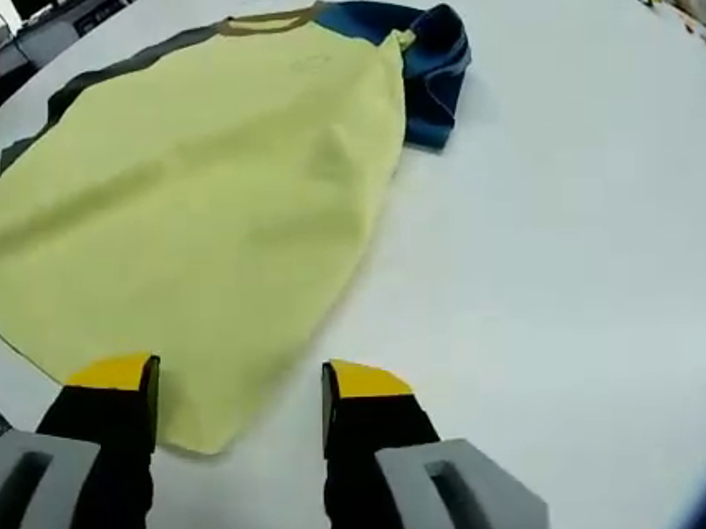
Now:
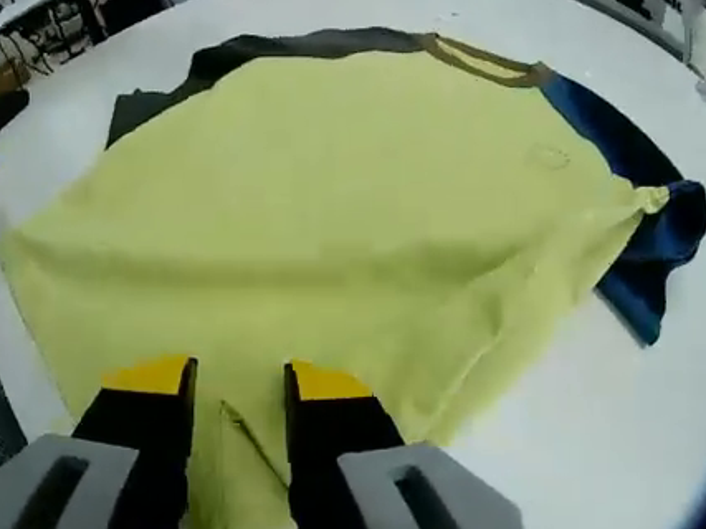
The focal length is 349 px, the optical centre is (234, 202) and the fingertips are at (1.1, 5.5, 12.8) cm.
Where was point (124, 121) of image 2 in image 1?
[7, 161]
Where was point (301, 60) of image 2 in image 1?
[120, 77]
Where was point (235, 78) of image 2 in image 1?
[74, 107]
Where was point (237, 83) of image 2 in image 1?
[76, 110]
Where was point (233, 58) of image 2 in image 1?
[72, 94]
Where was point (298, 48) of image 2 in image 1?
[120, 69]
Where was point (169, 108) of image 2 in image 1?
[34, 142]
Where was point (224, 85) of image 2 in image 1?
[67, 115]
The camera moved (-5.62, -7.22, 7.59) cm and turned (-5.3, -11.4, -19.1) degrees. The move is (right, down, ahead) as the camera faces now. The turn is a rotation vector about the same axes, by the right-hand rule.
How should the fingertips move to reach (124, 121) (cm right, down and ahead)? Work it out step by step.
Same point in image 1: (7, 161)
Lens distortion: too large to triangulate
Depth ≈ 27.8 cm
Right of the camera ≈ -9.2 cm
Down from the camera ≈ -6.8 cm
Offset = (right, down, depth) − fingertips = (-9.2, -6.8, 27.8) − (1.1, 5.5, 12.8) = (-10.3, -12.3, 15.0) cm
Would closing now pinch that exact spot? no
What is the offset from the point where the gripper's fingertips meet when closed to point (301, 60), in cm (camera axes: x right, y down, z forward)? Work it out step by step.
Same point in image 1: (120, 77)
Lens distortion: too large to triangulate
Depth ≈ 28.7 cm
Right of the camera ≈ 6.0 cm
Down from the camera ≈ -12.6 cm
Offset = (right, down, depth) − fingertips = (6.0, -12.6, 28.7) − (1.1, 5.5, 12.8) = (4.9, -18.1, 15.9) cm
Would closing now pinch that exact spot? no
